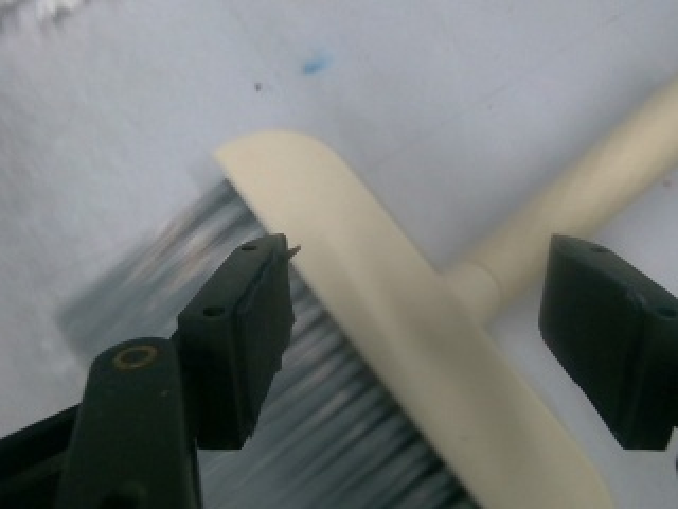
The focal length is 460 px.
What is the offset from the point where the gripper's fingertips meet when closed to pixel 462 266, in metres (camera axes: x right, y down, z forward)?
(0.022, -0.003, 0.039)

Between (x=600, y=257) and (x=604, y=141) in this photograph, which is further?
(x=604, y=141)

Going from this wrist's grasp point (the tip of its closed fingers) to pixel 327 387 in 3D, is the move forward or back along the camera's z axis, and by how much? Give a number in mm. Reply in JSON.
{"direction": "forward", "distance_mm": 29}

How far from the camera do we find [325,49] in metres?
0.177

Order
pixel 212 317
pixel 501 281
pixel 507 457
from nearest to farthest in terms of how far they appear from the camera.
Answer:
pixel 212 317 → pixel 507 457 → pixel 501 281

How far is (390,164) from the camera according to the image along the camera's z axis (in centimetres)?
16.6

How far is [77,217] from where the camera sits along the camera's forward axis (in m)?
0.159

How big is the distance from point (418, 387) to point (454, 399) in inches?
0.42

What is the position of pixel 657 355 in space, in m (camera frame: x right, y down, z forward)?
(0.049, 0.016, 0.067)

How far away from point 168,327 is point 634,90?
196 millimetres

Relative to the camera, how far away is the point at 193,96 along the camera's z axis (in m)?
0.171

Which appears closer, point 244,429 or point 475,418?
point 244,429

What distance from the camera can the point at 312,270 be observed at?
136mm

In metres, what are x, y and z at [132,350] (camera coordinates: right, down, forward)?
(-0.030, 0.014, 0.071)

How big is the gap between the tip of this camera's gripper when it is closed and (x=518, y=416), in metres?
0.053

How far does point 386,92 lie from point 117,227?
106mm

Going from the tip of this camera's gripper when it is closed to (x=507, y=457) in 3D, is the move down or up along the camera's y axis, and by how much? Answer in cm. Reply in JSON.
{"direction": "down", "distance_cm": 5.0}

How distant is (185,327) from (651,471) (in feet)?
0.510

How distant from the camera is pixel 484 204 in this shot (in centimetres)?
16.2

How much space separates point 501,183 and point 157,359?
0.135 metres

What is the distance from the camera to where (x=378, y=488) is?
13.4cm

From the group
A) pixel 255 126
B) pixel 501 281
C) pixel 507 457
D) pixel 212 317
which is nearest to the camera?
pixel 212 317

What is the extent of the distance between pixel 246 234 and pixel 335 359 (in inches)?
2.03

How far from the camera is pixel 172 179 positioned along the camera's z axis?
0.535 ft

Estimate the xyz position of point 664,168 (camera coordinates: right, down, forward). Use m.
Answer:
(0.119, -0.032, 0.158)

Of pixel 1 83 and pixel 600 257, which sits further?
pixel 1 83

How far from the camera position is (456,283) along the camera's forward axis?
0.146 m
